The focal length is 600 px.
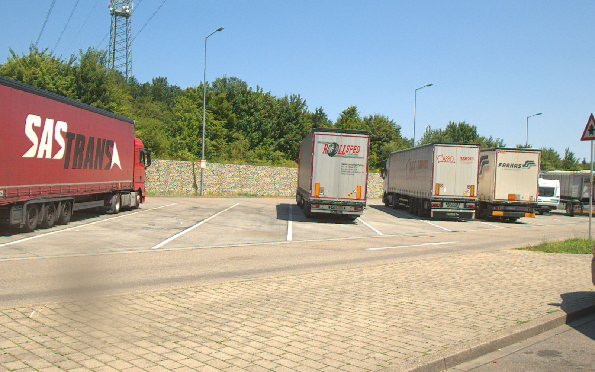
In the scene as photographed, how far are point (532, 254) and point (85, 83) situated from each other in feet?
129

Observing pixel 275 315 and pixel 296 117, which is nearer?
pixel 275 315

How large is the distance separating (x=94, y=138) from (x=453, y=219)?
773 inches

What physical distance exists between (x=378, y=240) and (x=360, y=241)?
3.88ft

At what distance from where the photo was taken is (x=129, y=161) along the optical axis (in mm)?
27447

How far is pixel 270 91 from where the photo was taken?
5923 cm

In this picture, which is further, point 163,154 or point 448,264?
point 163,154

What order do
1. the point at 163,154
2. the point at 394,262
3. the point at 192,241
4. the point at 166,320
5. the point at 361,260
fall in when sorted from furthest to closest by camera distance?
the point at 163,154
the point at 192,241
the point at 361,260
the point at 394,262
the point at 166,320

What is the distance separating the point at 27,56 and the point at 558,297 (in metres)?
43.7

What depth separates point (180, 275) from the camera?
10.4 m

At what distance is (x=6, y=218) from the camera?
1636cm

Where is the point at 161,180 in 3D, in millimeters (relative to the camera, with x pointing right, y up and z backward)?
(-10418, 385, -46035)

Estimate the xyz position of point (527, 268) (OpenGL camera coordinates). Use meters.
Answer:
(4.45, -1.51, -11.53)

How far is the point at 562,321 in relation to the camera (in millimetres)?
7171

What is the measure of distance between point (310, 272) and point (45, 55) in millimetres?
41517

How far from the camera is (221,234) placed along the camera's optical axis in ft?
64.8

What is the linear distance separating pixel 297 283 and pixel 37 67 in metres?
40.4

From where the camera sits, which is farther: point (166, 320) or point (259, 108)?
point (259, 108)

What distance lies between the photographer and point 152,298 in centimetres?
744

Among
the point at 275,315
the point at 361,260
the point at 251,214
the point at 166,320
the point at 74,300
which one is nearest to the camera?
the point at 166,320

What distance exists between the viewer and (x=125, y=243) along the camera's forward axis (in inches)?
641

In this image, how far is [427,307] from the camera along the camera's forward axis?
7483 millimetres

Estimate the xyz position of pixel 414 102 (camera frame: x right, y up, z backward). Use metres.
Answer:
(13.45, 9.20, -69.12)
